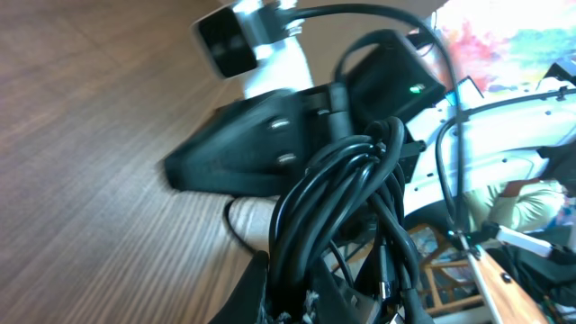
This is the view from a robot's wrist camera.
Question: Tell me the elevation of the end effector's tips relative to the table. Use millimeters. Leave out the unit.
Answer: 238

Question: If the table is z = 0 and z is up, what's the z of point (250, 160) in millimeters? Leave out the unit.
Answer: 209

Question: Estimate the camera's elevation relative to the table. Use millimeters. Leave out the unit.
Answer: 305

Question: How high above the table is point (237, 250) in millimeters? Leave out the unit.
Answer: 0

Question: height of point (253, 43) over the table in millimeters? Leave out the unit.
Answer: 233

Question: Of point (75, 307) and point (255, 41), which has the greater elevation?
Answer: point (255, 41)

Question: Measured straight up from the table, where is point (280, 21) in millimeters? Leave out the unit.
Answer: 251

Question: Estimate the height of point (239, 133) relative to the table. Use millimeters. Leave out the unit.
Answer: 215

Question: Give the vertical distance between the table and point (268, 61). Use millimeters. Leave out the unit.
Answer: 231

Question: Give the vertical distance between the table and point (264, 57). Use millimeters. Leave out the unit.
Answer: 232

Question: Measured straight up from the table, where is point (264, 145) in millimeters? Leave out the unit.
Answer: 216

